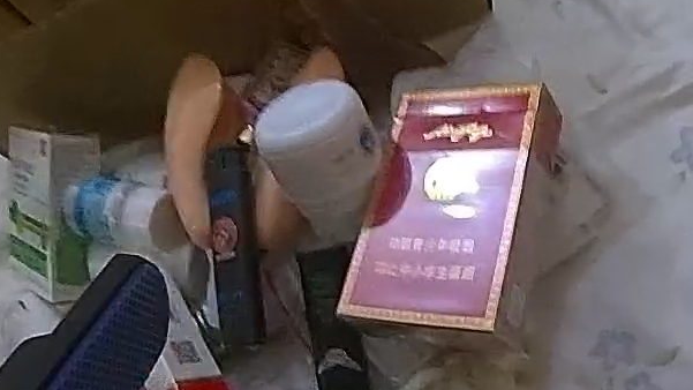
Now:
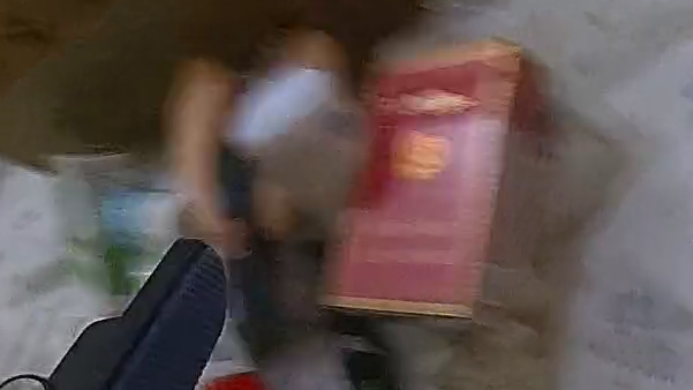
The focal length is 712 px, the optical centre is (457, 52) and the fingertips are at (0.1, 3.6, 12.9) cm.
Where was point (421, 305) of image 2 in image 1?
[439, 317]
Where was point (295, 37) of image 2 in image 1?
[302, 51]
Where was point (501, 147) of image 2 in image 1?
[523, 178]
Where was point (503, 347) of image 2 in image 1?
[500, 370]
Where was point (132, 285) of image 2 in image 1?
[75, 286]
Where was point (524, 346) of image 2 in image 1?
[516, 371]
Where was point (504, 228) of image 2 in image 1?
[521, 254]
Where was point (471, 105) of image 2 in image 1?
[498, 135]
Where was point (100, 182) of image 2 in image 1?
[70, 164]
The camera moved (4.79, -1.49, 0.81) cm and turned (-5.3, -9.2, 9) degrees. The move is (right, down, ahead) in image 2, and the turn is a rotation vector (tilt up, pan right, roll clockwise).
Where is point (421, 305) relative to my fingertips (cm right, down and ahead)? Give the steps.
Match in image 1: (439, 317)
Lens distortion: small
Without the rotation = (439, 317) rotated by (5.3, 9.2, -9) degrees = (589, 238)
Shift in x = 589 - 421 = 168 px
Pixels from centre = 589 - 457 = 132 px
Depth = (focal length * move right - pixels from centre * move ahead) / shift = (712 * 4.79 - 132 * 0.81) / 168 = (3410.48 - 106.92) / 168 = 3303.56 / 168 = 19.7 cm
Right of the camera: about -1.0 cm
Down from the camera: about 7.3 cm
From the fingertips = (right, down, depth) - fingertips = (-1.0, 7.3, 19.7) - (0.1, 3.6, 12.9) = (-1.1, 3.7, 6.8) cm
Between the fingers? no
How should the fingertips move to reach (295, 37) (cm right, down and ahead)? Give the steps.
Match in image 1: (302, 51)
Lens distortion: small
Without the rotation = (302, 51) rotated by (5.3, 9.2, -9) degrees = (415, 1)
Shift in x = 415 - 295 = 120 px
Pixels from centre = 415 - 457 = -42 px
Depth = (focal length * move right - pixels from centre * move ahead) / shift = (712 * 4.79 - (-42) * 0.81) / 120 = (3410.48 - (-34.02)) / 120 = 3444.5 / 120 = 28.7 cm
Right of the camera = (x - centre x) * depth / focal length = (295 - 457) * 28.7 / 712 = -6.5 cm
Down from the camera = (y - centre y) * depth / focal length = (37 - 52) * 28.7 / 712 = -0.6 cm
From the fingertips = (right, down, depth) - fingertips = (-6.5, -0.6, 28.7) - (0.1, 3.6, 12.9) = (-6.6, -4.2, 15.8) cm
Between the fingers? no
